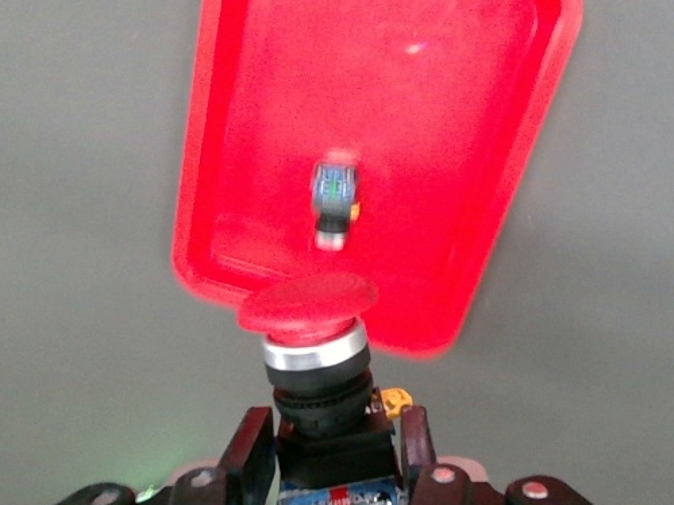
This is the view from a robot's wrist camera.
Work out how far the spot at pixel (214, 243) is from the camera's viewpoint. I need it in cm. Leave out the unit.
48.8
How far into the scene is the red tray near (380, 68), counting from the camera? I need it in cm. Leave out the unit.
40.6
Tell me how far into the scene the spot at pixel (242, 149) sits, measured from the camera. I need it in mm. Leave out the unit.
449
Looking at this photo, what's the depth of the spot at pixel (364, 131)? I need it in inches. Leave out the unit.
16.8
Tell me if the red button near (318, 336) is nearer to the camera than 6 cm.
no
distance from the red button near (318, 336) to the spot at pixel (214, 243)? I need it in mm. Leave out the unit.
368
